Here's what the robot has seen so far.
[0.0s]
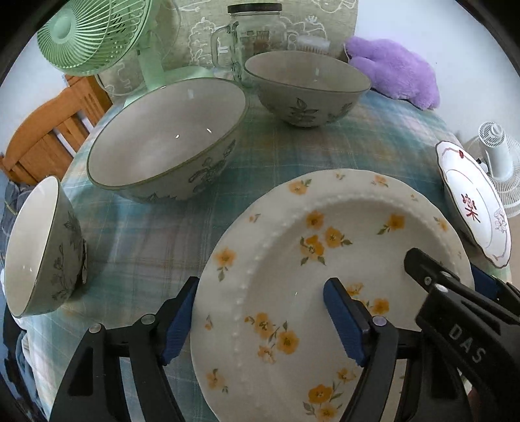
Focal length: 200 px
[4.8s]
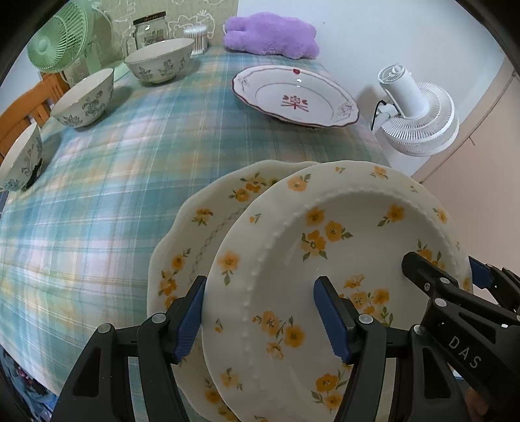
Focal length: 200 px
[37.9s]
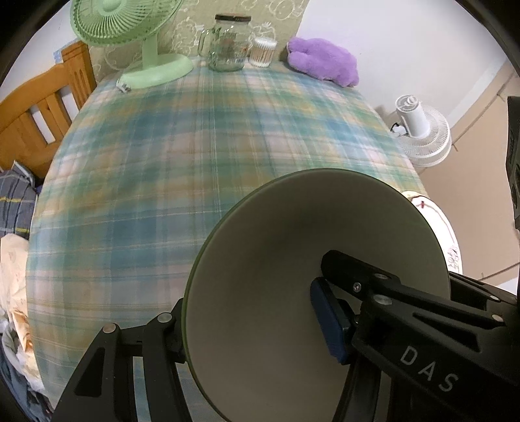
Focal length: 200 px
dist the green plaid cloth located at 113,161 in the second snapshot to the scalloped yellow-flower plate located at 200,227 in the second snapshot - 15.9 centimeters
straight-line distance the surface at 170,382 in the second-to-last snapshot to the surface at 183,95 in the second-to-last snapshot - 32.1 centimeters
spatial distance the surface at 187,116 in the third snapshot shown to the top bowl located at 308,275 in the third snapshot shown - 26.8 centimeters
